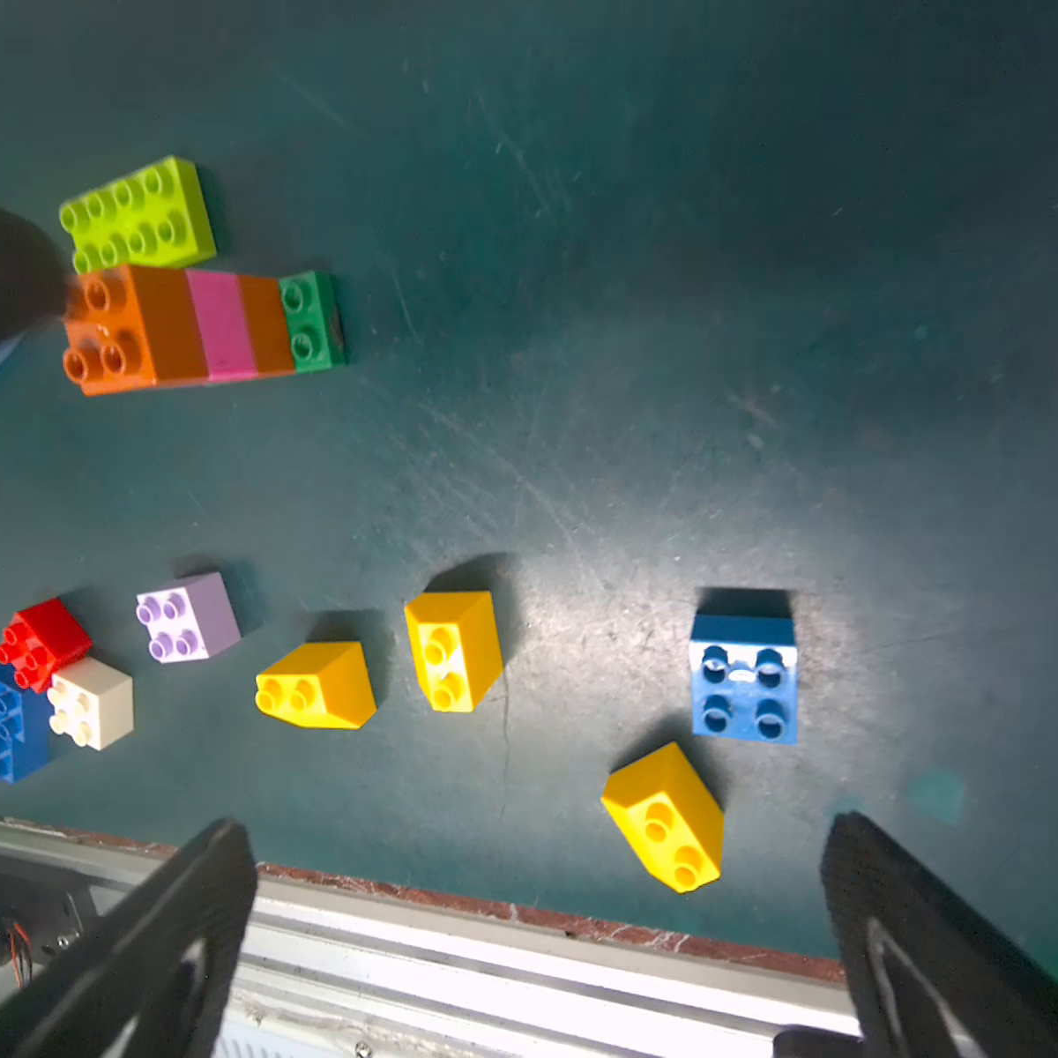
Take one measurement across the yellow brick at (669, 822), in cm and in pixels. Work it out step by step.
Physical span: about 3.3 cm
Opposite edges: (633, 847), (711, 795)
Apparent span = sqrt((711 - 633)^2 + (847 - 795)^2) = 94 px
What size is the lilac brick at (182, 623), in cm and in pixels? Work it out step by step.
Physical span: about 3.9 cm
Opposite edges: (149, 635), (231, 607)
Apparent span = sqrt((231 - 149)^2 + (635 - 607)^2) = 87 px
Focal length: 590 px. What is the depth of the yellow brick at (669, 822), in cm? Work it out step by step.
Depth = focal length * physical span / apparent span = 590 * 3.3 / 94 = 20.7 cm
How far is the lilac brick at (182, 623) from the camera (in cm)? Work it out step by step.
Depth = focal length * physical span / apparent span = 590 * 3.9 / 87 = 26.4 cm
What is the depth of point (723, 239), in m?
0.177
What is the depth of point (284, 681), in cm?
23.9
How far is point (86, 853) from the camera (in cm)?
37.8
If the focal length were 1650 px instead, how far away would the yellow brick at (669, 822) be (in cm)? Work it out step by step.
Depth = focal length * physical span / apparent span = 1650 * 3.3 / 94 = 57.9 cm
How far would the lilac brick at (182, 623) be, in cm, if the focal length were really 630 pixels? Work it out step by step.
Depth = focal length * physical span / apparent span = 630 * 3.9 / 87 = 28.2 cm
